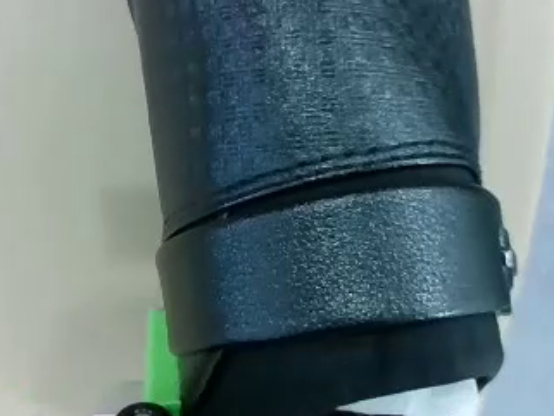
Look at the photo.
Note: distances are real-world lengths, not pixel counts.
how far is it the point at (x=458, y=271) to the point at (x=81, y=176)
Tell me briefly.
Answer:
roughly 14.2 cm
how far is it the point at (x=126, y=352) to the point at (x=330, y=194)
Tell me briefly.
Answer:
roughly 16.4 cm
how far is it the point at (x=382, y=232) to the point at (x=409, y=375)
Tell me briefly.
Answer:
roughly 2.3 cm
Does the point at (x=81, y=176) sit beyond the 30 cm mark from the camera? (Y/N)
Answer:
N.
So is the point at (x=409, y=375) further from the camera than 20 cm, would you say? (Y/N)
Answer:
N.
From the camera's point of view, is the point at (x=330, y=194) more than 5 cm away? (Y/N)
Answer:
Y.
